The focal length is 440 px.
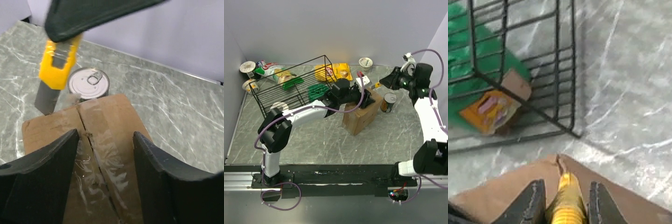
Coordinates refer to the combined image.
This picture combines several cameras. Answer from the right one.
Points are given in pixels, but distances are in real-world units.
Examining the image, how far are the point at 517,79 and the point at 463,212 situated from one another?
265mm

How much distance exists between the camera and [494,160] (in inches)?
20.71

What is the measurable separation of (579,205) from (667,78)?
1.128 ft

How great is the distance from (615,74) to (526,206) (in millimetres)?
377

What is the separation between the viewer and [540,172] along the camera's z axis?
223 millimetres

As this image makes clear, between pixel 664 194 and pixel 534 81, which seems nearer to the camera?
pixel 664 194

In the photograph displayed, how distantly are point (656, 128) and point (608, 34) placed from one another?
13.0 cm

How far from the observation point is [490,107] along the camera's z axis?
1.524 feet

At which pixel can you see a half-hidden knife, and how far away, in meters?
(566, 208), 0.120 meters

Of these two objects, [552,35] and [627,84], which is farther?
[552,35]

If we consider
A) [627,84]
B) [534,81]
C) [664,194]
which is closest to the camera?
[664,194]

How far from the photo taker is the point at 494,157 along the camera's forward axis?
20.77 inches

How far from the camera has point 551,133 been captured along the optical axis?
19.28 inches

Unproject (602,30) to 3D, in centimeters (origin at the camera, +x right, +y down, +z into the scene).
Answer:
(4.9, -9.2, 50.8)

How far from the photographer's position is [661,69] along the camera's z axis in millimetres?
454

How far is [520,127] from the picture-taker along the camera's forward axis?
20.36 inches

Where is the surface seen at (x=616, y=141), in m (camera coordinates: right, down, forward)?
(0.058, 0.030, 0.453)

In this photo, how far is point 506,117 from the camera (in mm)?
492
